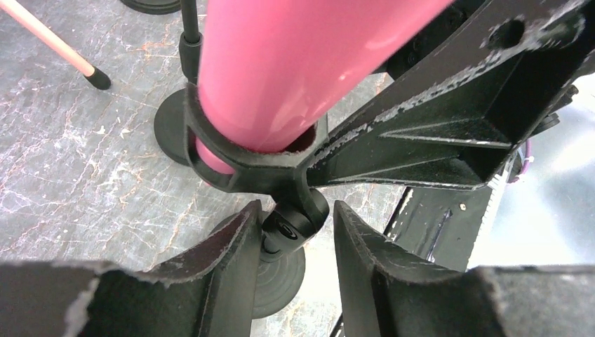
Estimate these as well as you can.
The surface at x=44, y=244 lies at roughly 29.7cm from the camera.
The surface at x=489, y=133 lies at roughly 11.4cm from the camera.
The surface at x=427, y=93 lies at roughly 9.5cm from the camera.
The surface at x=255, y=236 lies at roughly 11.6cm from the camera.
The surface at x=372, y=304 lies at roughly 6.5cm from the camera.
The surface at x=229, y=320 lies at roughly 7.6cm from the camera.
